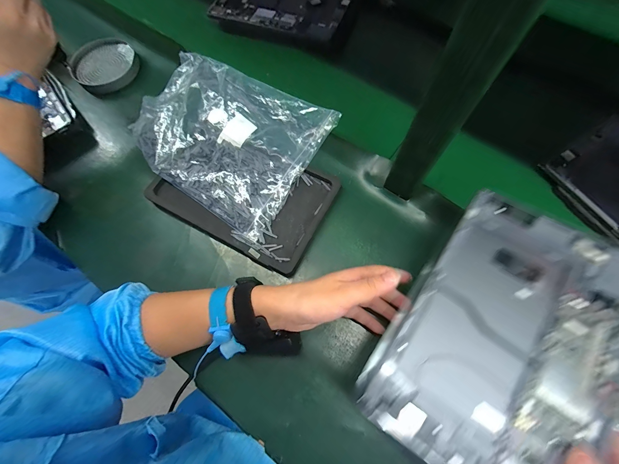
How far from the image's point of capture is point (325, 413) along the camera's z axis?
0.31 m

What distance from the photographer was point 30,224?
1.232 ft

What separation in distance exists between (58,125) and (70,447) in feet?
1.54

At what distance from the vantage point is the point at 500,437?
0.22m

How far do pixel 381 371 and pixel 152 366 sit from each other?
0.777 ft

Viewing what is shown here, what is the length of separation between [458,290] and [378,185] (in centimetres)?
19.1

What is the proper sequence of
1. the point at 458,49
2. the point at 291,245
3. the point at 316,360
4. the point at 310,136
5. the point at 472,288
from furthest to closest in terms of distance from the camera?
1. the point at 310,136
2. the point at 291,245
3. the point at 316,360
4. the point at 472,288
5. the point at 458,49

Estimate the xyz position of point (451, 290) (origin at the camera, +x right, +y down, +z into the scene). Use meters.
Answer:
(0.139, 0.058, 0.271)

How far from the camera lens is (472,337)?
252 mm

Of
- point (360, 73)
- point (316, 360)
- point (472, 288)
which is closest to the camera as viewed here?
point (472, 288)

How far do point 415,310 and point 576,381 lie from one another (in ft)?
0.45

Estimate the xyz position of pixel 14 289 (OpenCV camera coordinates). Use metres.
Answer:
(-0.608, 0.118, 0.568)

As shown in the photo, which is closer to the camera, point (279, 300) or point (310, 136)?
point (279, 300)

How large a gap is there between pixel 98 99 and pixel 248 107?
11.48 inches

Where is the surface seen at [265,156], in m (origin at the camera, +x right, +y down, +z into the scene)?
(-0.065, -0.111, 0.407)

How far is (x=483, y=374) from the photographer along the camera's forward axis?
0.790 ft

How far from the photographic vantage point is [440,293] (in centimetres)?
27.0

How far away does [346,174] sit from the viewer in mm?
419

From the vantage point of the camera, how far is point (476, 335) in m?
0.25

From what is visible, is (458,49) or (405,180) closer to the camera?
(458,49)

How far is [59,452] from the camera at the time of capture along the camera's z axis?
6.99 inches

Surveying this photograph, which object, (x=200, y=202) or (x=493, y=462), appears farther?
(x=200, y=202)

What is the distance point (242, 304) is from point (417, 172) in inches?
9.80
